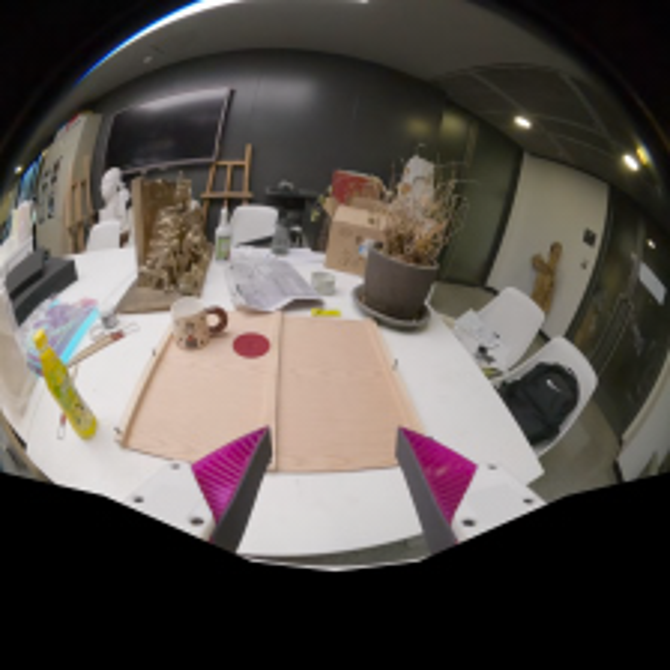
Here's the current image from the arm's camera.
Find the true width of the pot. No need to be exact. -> 191 mm
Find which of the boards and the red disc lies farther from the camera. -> the red disc
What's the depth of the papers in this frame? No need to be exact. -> 860 mm
